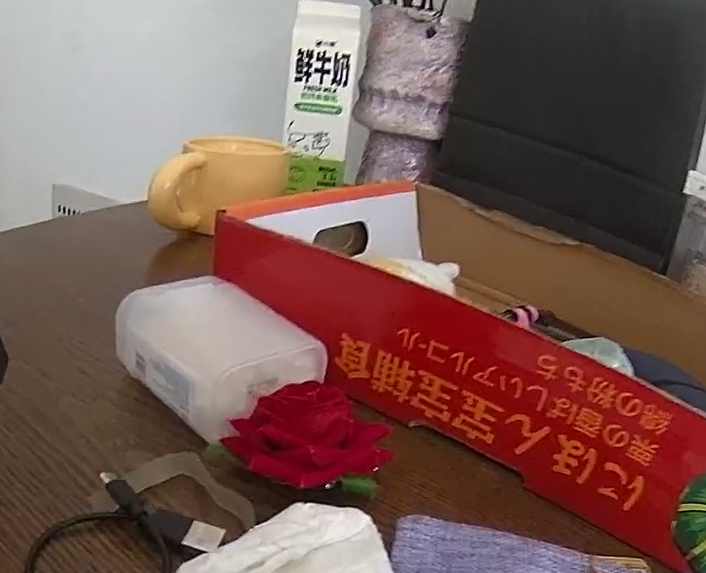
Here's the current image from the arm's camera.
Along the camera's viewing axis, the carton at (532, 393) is 242 mm out.
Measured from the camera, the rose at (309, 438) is 216 mm away.
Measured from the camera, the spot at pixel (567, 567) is 189 mm away.
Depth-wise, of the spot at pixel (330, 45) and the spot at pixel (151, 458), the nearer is the spot at pixel (151, 458).
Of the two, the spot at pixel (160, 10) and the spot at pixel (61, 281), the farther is the spot at pixel (160, 10).
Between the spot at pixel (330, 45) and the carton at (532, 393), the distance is 515 mm.
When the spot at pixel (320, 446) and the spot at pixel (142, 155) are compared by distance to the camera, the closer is the spot at pixel (320, 446).
